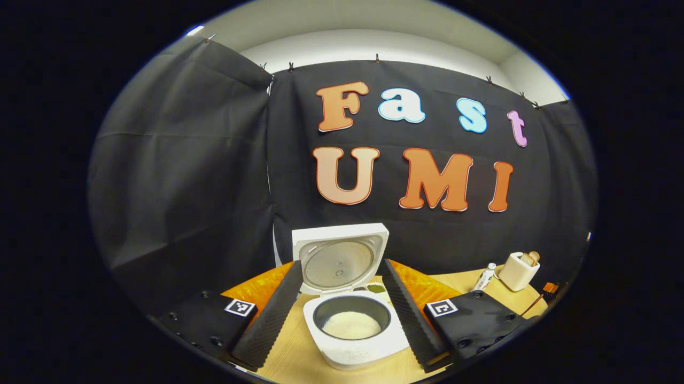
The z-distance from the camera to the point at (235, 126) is 60 centimetres.
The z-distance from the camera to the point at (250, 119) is 69 centimetres.
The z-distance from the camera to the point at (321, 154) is 79 centimetres.
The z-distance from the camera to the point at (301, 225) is 92 centimetres.
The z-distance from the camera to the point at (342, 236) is 34 centimetres.
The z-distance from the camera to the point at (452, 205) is 69 centimetres.
